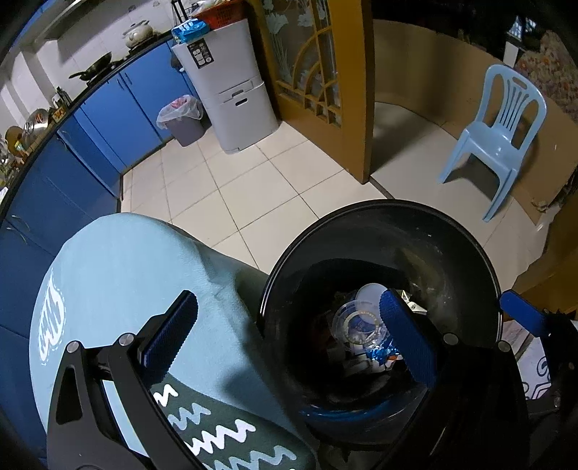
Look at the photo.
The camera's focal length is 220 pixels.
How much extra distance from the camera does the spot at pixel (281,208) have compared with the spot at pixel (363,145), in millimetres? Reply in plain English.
The spot at pixel (281,208) sits 197mm further back.
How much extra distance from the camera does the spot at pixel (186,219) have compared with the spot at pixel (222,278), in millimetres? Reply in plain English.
The spot at pixel (186,219) sits 845mm further back.
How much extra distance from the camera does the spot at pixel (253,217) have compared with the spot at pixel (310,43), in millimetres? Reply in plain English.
The spot at pixel (253,217) sits 361mm further back.
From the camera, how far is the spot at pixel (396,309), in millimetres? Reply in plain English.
It's roughly 92mm from the lens.
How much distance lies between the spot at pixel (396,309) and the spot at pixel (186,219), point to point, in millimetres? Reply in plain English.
Estimated: 1074mm.
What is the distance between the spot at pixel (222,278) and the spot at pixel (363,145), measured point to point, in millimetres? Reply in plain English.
Around 737mm, point to point.
